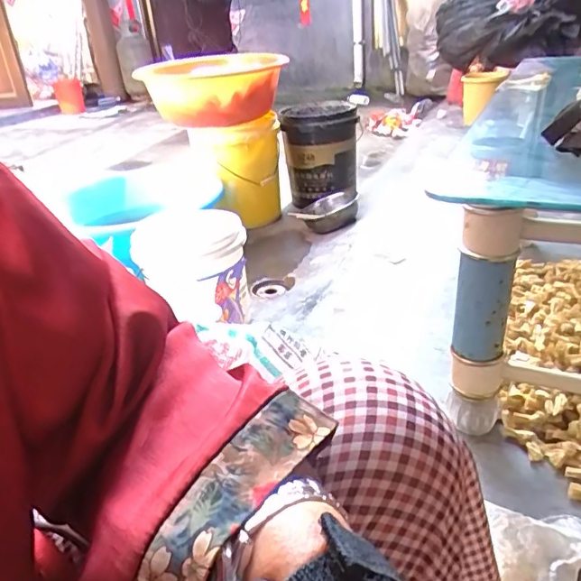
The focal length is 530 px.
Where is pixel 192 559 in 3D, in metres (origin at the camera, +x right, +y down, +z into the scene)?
(-0.033, 0.092, 0.181)

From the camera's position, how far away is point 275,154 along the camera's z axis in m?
1.841

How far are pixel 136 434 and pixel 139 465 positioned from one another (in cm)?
1.3

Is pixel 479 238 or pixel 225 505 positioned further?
pixel 479 238

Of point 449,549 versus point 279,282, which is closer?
point 449,549

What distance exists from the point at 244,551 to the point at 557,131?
0.555 m

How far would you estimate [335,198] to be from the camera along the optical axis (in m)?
1.731

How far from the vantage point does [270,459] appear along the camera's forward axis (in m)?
0.205

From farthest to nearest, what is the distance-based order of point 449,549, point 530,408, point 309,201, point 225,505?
point 309,201 → point 530,408 → point 449,549 → point 225,505

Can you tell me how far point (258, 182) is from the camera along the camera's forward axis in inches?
68.05

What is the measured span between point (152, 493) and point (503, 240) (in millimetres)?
607

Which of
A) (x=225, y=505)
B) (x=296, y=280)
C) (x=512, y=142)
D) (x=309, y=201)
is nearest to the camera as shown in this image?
(x=225, y=505)

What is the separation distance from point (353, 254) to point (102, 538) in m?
1.299

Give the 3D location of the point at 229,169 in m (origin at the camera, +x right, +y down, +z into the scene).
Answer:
(-0.201, -0.400, 1.742)

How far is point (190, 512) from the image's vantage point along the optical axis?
0.624ft

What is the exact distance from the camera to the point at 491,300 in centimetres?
72.8

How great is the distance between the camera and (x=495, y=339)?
0.759 m

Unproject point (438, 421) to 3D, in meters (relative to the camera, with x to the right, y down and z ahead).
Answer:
(0.076, 0.067, 0.271)

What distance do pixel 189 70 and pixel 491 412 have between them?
1150 mm

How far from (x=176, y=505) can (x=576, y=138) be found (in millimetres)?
562

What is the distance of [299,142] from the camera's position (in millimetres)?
1849

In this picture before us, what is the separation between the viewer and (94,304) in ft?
0.732

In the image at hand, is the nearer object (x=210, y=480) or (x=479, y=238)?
(x=210, y=480)
